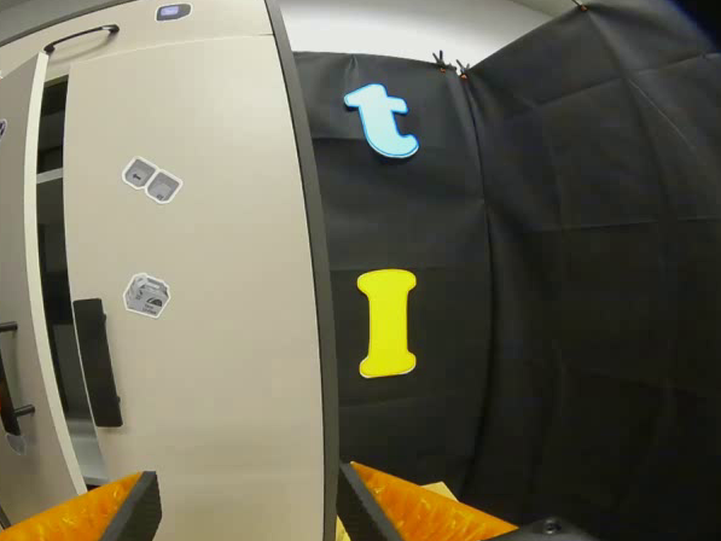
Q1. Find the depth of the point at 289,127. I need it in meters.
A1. 0.385 m

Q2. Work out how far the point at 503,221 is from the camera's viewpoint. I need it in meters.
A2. 1.111 m

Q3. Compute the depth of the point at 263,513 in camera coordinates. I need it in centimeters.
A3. 35.9 cm

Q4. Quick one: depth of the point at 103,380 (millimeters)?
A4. 300 mm

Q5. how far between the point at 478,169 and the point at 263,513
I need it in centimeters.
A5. 116.7 cm

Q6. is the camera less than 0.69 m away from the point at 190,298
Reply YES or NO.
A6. YES

